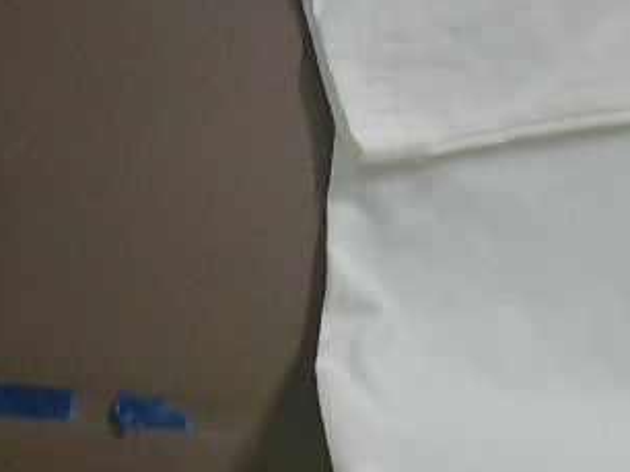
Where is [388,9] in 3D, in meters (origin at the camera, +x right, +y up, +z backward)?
(0.024, 0.073, -0.315)

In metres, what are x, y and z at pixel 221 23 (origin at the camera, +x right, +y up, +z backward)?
(-0.029, 0.067, -0.311)

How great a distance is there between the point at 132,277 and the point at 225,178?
0.141 ft

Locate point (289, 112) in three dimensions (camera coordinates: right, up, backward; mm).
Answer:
(-8, 40, -313)

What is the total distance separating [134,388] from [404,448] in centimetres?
8.9

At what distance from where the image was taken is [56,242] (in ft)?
1.007

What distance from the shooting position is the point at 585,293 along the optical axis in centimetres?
32.0

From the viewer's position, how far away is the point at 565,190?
1.053 ft

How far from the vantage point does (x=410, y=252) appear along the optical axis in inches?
12.43

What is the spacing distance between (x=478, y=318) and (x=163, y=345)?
0.104m

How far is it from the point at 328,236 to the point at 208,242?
3.9 centimetres

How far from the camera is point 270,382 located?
1.031ft

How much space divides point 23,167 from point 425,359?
14.0cm

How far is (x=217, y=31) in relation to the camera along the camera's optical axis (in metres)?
0.311

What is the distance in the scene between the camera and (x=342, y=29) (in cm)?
31.4

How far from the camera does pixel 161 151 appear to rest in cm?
31.0

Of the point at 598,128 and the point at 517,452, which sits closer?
the point at 517,452

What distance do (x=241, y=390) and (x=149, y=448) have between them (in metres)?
0.035

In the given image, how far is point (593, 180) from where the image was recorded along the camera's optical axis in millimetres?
322
